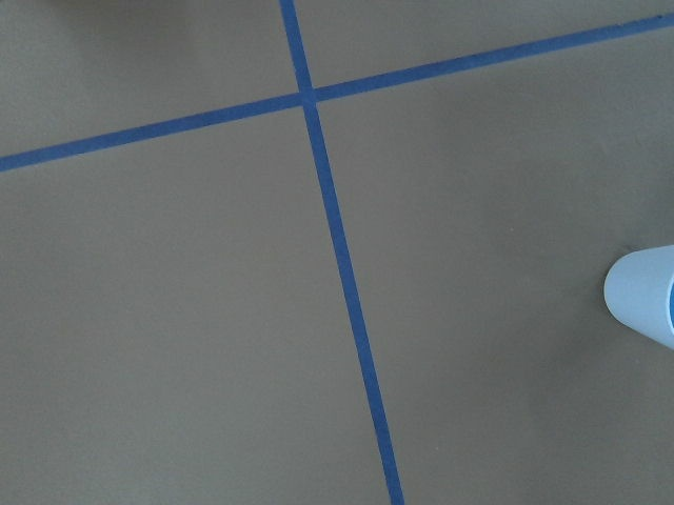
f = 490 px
Prompt: i need the depth for the spot at (488, 341)
I need it in cm. Answer in a sentence.
Response: The spot at (488, 341) lies at roughly 36.3 cm from the camera.

Prompt: How far is the spot at (369, 251) from where the picture was taken? I need it in cm. Answer in a sentence.
Response: The spot at (369, 251) sits 35.7 cm from the camera.

Prompt: Depth of the spot at (640, 117) from the viewer? I need it in cm. Answer in a sentence.
Response: From the lens, the spot at (640, 117) is about 35.9 cm away.

Prompt: Work out how far the spot at (319, 472) is from the camera's viewpoint. I need it in cm. Answer in a sentence.
Response: The image puts the spot at (319, 472) at a depth of 36.3 cm.

Prompt: how far away is the spot at (319, 472) from the spot at (640, 117)
I need it in cm. Answer in a sentence.
Response: Measured point to point, the spot at (640, 117) and the spot at (319, 472) are 35.4 cm apart.

Prompt: How much is the distance from the spot at (369, 251) to the spot at (309, 230)? I need it in cm. Answer in a sentence.
Response: The direct distance between the spot at (369, 251) and the spot at (309, 230) works out to 4.6 cm.

Prompt: Between the spot at (156, 311) and the spot at (488, 341), how far is it? I need it in cm. Answer in a sentence.
Response: In the real scene, the spot at (488, 341) and the spot at (156, 311) are separated by 24.4 cm, point to point.

